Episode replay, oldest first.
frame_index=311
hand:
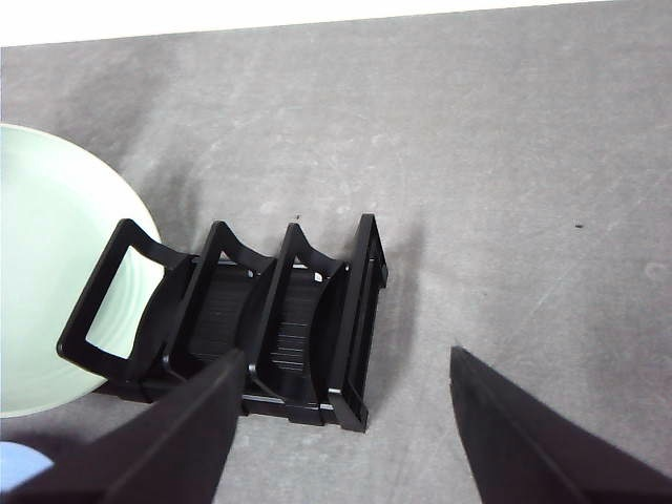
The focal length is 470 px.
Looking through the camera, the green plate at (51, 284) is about 365 millimeters away.
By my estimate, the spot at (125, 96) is 562 millimeters from the camera.
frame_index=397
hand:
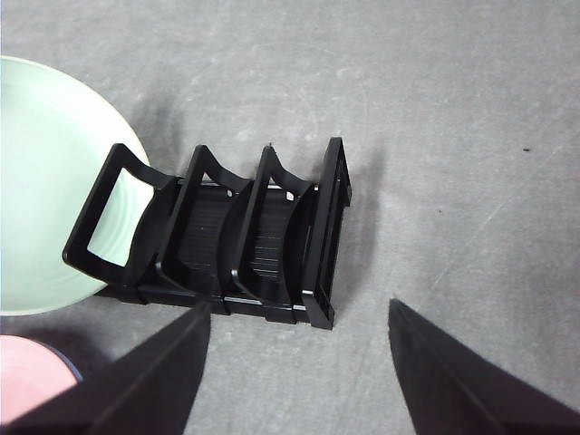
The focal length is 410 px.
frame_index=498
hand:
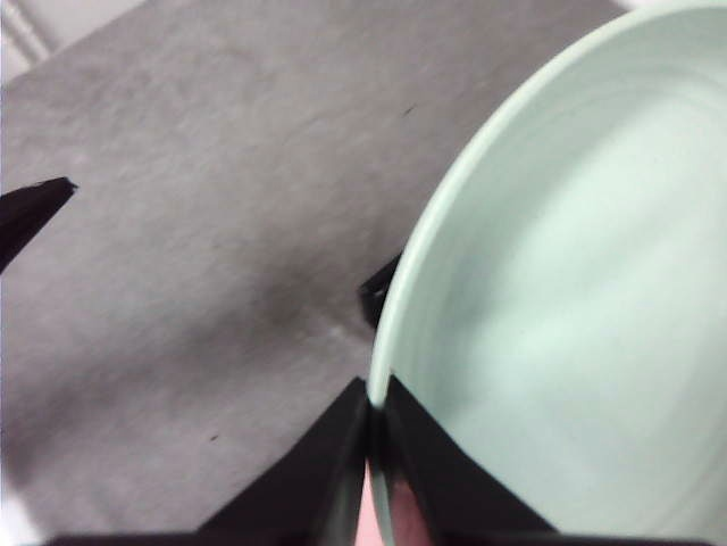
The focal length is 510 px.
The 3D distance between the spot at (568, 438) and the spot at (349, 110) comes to 464 millimeters.
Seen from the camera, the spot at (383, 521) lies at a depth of 108 millimeters.
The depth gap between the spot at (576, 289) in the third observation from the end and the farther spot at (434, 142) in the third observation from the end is 102 millimeters.
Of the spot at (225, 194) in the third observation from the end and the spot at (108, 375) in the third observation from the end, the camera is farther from the spot at (225, 194) in the third observation from the end.
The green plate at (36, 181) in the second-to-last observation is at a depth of 354 millimeters.
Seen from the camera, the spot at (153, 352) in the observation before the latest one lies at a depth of 90 millimeters.
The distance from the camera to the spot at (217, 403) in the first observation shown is 101 millimeters.
